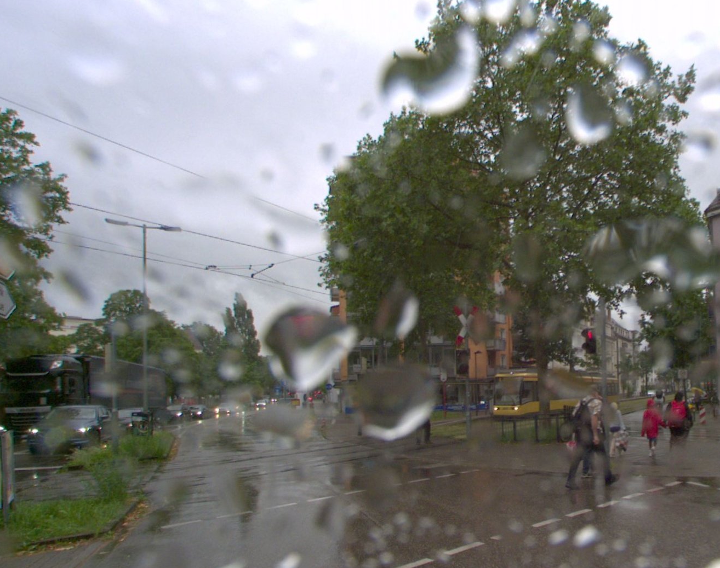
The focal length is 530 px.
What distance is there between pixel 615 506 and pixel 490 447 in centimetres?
508

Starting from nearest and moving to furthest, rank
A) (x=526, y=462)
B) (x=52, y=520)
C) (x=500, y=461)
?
(x=52, y=520) < (x=526, y=462) < (x=500, y=461)

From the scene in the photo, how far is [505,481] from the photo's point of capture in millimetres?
8920

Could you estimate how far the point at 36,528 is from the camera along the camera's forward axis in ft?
24.2

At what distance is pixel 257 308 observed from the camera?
118ft

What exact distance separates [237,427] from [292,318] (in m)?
7.36

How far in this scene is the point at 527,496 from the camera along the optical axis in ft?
24.2

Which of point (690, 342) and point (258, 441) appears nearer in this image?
point (690, 342)

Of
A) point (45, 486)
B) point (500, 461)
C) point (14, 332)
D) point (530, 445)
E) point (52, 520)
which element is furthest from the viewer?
point (14, 332)

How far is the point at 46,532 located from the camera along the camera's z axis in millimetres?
7235

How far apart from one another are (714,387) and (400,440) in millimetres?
13120

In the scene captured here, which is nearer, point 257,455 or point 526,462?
point 526,462

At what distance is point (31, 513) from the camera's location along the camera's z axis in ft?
25.8

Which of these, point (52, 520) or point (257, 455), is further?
point (257, 455)

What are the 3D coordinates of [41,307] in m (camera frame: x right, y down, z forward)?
(-21.21, 2.27, 45.30)

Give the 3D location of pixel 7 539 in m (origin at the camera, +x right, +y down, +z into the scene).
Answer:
(-3.92, 2.97, 7.03)

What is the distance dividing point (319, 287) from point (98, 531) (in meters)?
29.8

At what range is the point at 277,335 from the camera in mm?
35748

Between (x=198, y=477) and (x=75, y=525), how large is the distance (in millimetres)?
5512

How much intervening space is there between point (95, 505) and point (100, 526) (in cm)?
118

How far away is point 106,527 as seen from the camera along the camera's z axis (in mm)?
7527

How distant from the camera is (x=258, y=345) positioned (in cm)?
3564

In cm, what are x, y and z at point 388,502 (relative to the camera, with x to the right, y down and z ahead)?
(41, 326, 788)
